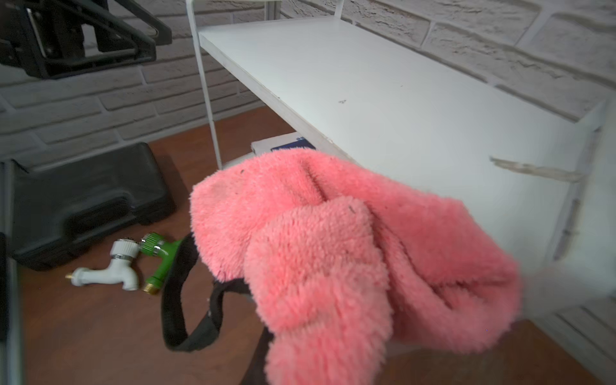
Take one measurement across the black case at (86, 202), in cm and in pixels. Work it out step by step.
Actual size ≈ 16.4 cm
Edges: (77, 161), (96, 241)
Apparent size = sqrt((96 - 77)^2 + (241 - 161)^2) = 82 px
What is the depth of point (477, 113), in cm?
17.8
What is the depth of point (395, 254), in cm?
6.8
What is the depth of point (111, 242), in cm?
42.1
